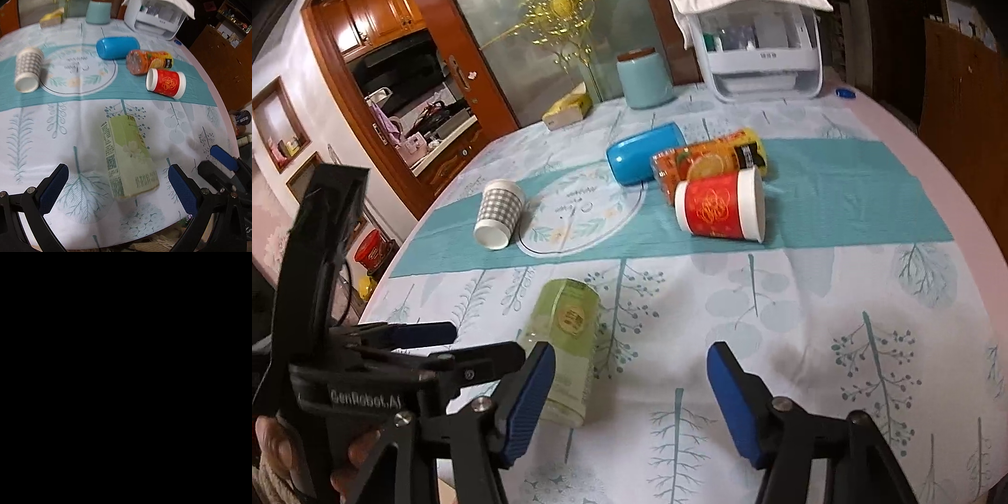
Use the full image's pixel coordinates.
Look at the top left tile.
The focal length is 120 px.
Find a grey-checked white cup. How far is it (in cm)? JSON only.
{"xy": [28, 72], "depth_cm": 15.5}
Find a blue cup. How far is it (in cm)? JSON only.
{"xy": [118, 47], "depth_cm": 24.0}
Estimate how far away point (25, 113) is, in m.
0.178
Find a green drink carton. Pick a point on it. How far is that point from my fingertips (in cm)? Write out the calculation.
Where the fingertips would meet: at (116, 162), depth ≈ 13.1 cm
Green drink carton: at (129, 155), depth ≈ 13.3 cm
Forward = object depth - fingertip depth = 13.3 - 13.1 = 0.2 cm
Right of the fingertips ≈ 1.5 cm
Down from the fingertips ≈ -0.8 cm
Straight-line distance = sqrt(forward^2 + right^2 + down^2) = sqrt(0.2^2 + 1.5^2 + (-0.8)^2) = 1.7 cm
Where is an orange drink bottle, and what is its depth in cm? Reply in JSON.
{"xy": [149, 61], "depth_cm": 22.9}
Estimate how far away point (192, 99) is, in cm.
30.2
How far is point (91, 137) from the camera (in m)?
0.194
